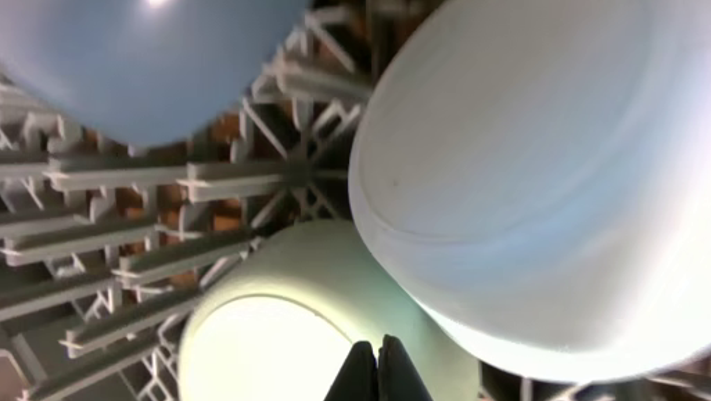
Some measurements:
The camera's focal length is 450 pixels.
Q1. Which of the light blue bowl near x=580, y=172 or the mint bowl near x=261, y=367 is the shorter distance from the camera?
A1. light blue bowl

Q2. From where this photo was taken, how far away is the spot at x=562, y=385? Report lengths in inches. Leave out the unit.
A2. 7.5

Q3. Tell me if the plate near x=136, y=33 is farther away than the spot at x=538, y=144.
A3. yes

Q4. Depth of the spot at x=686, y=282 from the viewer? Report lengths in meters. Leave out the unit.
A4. 0.093

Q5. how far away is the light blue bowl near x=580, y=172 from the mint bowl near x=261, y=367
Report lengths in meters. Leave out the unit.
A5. 0.114

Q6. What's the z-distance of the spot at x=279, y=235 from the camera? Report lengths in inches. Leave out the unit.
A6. 7.5

